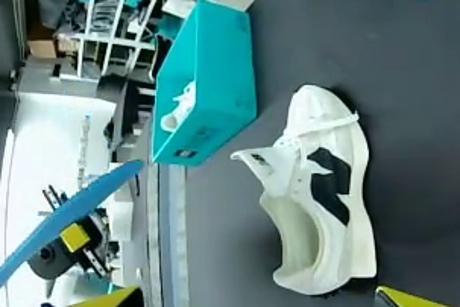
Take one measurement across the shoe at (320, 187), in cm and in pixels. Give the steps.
Real size ≈ 13.9 cm
Endpoints: (263, 207), (365, 172)
Size in pixels = √((365 − 263)² + (207 − 172)²) = 108 px
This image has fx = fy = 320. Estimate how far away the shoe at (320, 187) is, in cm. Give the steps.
Depth = focal length × real size / size in pixels = 320 × 13.9 / 108 = 41.2 cm
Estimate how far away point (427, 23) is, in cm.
31.9
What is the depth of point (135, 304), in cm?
10.2
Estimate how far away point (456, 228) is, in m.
0.286
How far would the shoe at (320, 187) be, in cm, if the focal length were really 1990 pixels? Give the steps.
Depth = focal length × real size / size in pixels = 1990 × 13.9 / 108 = 256.1 cm
